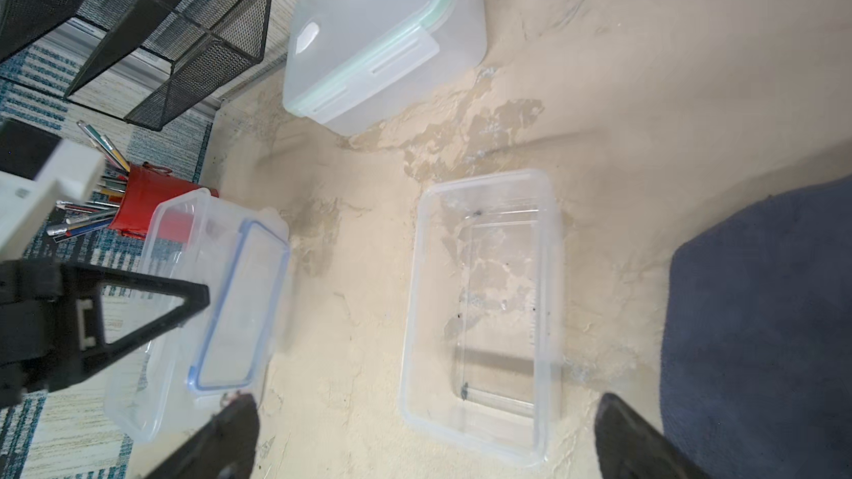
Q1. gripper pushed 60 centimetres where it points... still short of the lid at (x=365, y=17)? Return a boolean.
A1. false

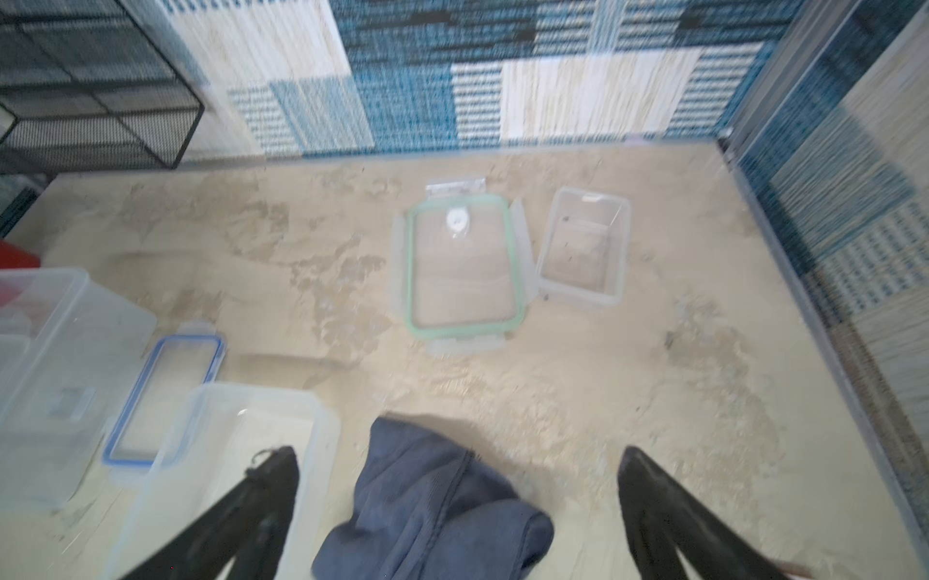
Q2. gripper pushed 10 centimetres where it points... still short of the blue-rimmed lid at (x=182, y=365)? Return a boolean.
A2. true

